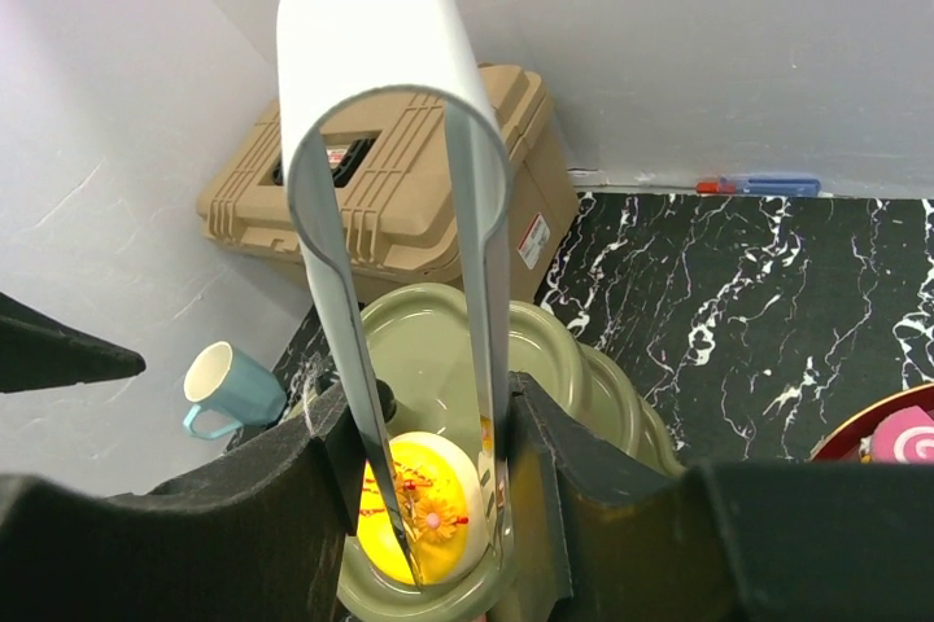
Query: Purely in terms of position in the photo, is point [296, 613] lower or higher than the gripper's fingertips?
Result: lower
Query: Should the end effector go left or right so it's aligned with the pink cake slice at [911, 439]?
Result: right
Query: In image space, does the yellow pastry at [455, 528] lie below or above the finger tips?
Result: below
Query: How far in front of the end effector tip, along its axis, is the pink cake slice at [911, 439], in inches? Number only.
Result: 3.6
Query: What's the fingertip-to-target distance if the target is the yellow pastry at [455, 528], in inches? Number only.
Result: 4.0
